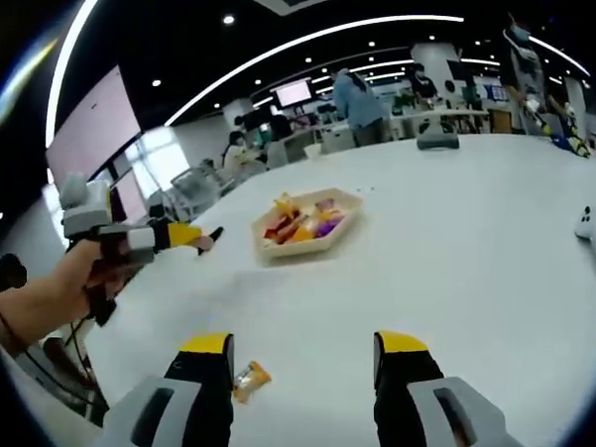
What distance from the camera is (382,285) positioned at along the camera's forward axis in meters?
0.213

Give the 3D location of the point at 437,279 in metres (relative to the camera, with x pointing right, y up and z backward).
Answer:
(0.153, -0.060, -0.186)

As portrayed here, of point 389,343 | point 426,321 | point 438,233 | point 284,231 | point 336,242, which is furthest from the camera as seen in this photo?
point 284,231

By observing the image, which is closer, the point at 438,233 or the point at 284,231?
the point at 438,233

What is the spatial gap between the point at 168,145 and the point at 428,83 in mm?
5638

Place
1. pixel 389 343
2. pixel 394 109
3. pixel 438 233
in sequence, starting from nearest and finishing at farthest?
pixel 389 343, pixel 438 233, pixel 394 109

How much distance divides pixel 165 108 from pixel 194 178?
3212 mm

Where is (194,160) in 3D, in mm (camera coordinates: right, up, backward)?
(-2525, 1585, -4547)

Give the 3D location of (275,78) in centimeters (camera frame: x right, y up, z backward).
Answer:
(-63.1, 386.9, -459.8)

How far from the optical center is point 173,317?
0.942 feet

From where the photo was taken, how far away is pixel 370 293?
0.211 meters

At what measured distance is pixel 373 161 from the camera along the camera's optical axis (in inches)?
26.06

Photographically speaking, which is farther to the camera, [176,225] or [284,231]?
[284,231]

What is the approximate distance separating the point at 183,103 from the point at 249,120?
1844mm

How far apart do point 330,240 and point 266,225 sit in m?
0.172

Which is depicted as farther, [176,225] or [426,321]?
[176,225]

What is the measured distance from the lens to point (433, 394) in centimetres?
4.1

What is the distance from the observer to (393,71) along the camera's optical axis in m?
4.165

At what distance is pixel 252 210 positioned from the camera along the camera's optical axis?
0.625m

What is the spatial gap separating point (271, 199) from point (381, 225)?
15.91 inches

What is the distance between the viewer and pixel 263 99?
4931 mm

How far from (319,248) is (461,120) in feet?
13.400

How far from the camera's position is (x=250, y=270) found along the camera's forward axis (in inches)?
13.34
